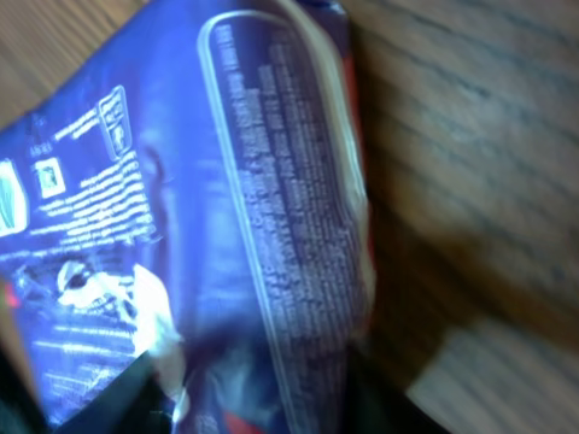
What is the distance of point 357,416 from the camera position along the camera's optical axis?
0.073m

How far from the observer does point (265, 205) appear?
73 mm

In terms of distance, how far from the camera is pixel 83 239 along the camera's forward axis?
0.124 m

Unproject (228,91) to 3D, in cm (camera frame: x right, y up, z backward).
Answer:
(-1.1, 2.3, -7.0)

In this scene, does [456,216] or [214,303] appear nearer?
[214,303]

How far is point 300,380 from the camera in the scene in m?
0.075

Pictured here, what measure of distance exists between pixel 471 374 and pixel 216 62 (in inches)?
3.92

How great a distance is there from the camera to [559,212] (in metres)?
0.087

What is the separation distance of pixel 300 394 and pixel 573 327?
0.063m

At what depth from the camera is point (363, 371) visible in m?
0.076

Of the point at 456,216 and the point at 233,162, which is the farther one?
the point at 456,216

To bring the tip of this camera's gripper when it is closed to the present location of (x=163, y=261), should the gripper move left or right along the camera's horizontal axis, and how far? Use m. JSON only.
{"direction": "left", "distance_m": 0.018}

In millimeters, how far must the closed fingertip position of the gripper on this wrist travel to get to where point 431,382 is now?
54

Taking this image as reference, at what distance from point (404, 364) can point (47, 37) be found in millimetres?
200

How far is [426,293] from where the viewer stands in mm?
108

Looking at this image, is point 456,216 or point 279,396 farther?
point 456,216

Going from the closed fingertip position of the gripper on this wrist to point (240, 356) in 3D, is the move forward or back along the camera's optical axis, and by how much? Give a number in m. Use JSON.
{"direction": "back", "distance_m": 0.019}

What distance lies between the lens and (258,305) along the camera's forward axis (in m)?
0.074

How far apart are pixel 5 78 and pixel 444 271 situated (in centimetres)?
24.0

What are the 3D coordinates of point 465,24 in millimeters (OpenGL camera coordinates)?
(37, 41, -86)

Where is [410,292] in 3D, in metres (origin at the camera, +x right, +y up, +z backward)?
(0.032, -0.020, -0.110)

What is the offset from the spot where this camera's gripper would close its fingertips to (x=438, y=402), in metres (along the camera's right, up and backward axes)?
(0.051, -0.018, -0.020)

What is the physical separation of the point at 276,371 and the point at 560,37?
83 mm

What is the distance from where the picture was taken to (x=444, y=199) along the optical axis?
0.098 metres

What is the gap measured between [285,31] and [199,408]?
2.90 inches
